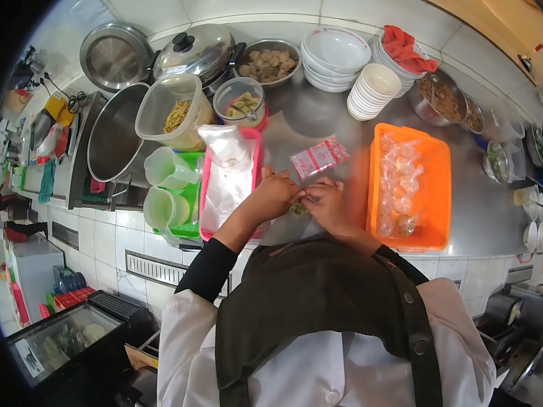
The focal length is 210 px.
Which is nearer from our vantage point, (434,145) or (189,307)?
(189,307)

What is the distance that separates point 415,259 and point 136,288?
2.43m

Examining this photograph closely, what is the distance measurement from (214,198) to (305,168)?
249 mm

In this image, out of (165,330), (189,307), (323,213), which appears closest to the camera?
(165,330)

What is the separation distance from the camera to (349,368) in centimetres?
12.8

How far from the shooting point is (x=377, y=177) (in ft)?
1.37

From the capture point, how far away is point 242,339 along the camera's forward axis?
0.18 metres

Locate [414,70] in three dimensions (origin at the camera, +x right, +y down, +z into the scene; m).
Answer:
(0.327, -0.333, 0.338)

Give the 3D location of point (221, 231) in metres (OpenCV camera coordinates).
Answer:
(-0.092, 0.050, 0.366)

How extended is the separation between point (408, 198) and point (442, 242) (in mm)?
160

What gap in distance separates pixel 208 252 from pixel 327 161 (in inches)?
14.53

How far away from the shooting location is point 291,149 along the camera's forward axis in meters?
0.54

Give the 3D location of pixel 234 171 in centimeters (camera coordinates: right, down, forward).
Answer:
(-9.5, -8.0, 52.0)

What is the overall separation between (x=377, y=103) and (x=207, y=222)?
50.8cm

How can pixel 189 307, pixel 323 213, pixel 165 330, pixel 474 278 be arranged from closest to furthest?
pixel 165 330
pixel 189 307
pixel 323 213
pixel 474 278

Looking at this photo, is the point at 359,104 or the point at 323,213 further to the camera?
the point at 359,104

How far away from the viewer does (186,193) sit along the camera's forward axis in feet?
1.84

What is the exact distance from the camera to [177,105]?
19.89 inches

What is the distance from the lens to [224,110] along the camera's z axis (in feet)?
1.83

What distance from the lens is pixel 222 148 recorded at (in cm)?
46.0

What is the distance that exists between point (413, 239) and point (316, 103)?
1.686 feet

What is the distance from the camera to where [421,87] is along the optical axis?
44.3 cm

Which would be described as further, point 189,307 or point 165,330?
point 189,307
